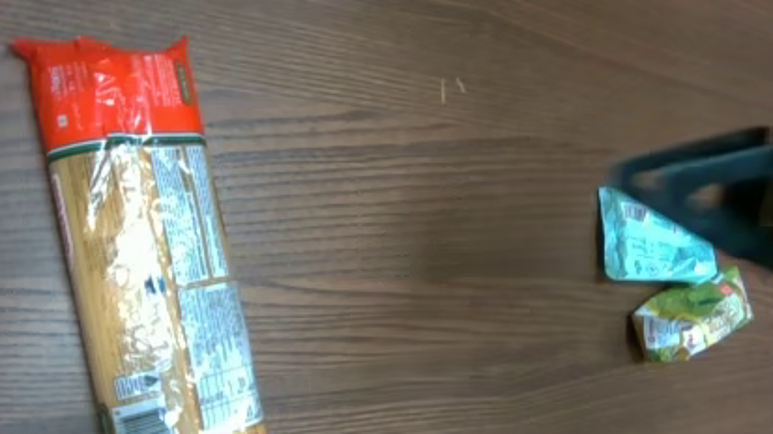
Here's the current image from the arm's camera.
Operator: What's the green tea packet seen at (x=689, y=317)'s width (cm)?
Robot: That'd be about 5.6 cm.
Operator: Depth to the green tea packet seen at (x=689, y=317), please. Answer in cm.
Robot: Around 53.1 cm.
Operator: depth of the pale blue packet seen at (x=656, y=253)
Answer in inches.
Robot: Depth: 21.2 in.
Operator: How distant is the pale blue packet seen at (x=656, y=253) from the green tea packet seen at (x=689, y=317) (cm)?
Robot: Approximately 6.2 cm.
